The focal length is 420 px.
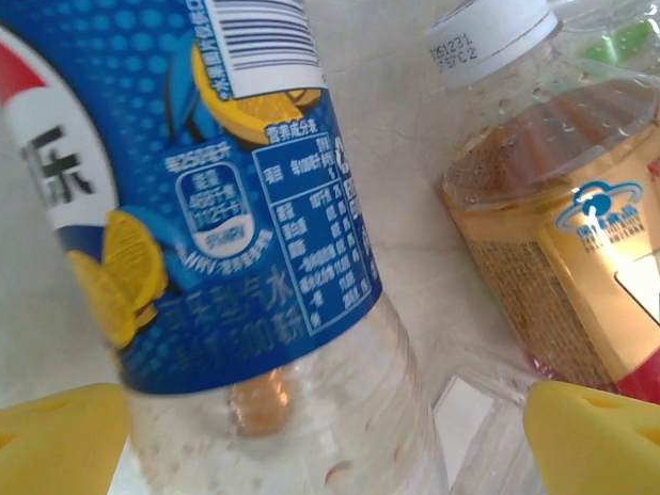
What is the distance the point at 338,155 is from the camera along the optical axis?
2.88 inches

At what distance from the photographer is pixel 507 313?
0.477ft

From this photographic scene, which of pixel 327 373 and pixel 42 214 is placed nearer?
pixel 327 373

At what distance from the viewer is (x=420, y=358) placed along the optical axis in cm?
15.5

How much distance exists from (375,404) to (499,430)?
0.130 metres

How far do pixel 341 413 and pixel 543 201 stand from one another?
0.072 m

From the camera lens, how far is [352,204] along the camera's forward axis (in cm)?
7.6

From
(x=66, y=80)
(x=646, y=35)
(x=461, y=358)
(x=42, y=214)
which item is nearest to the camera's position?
(x=66, y=80)

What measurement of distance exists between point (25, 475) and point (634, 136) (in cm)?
13.6

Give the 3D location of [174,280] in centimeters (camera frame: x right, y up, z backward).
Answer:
(-2.2, -0.5, -6.0)

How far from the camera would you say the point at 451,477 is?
6.58 inches

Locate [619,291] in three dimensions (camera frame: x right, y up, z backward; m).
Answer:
(0.076, -0.012, -0.110)

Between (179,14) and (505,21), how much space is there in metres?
0.081

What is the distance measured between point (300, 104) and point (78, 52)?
0.031 metres

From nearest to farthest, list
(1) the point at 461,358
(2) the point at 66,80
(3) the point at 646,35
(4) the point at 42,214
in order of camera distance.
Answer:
(2) the point at 66,80 < (4) the point at 42,214 < (3) the point at 646,35 < (1) the point at 461,358

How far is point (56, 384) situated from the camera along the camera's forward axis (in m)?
0.103

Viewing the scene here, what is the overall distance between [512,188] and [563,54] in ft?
0.116

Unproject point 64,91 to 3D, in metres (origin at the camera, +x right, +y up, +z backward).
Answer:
(-0.036, 0.021, -0.055)

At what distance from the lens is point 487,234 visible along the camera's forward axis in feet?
0.399

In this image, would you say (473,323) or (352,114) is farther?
(473,323)

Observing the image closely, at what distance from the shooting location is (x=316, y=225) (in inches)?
2.61

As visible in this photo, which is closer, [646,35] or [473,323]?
[646,35]

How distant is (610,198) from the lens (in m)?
0.100
